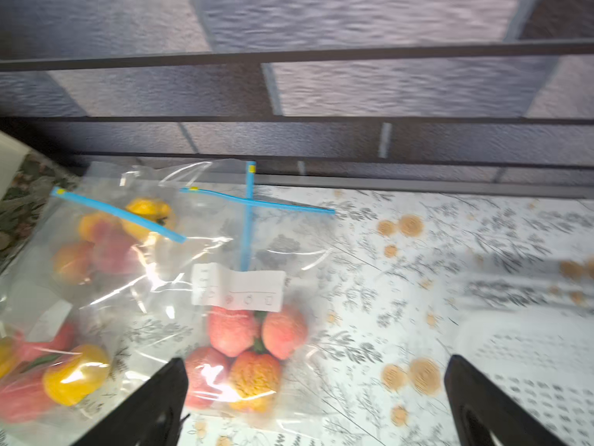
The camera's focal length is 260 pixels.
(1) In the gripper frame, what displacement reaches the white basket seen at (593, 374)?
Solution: right 33.7 centimetres, down 20.6 centimetres, forward 14.5 centimetres
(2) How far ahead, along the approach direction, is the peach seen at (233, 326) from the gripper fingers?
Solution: 18.8 centimetres
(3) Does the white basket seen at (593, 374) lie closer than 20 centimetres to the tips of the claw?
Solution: no
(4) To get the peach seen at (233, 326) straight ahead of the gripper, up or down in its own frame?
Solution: down
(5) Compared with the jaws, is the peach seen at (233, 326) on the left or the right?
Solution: left
